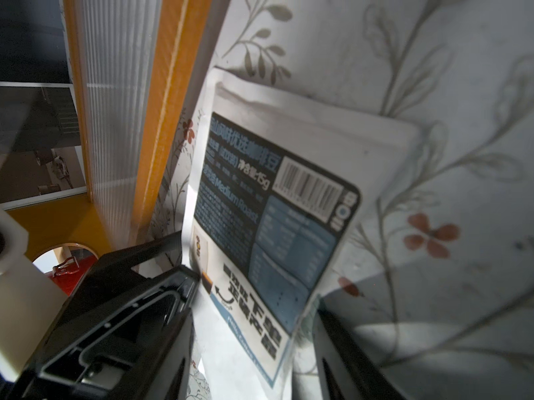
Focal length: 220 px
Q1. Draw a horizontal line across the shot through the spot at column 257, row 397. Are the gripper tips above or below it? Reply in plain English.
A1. The gripper tips appear above the spot at column 257, row 397 in the shot.

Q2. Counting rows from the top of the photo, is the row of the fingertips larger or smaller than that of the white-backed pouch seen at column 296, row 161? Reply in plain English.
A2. The row number is larger for the fingertips.

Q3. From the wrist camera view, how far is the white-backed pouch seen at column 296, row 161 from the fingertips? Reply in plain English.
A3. The distance from the fingertips to the white-backed pouch seen at column 296, row 161 is 0.065m.

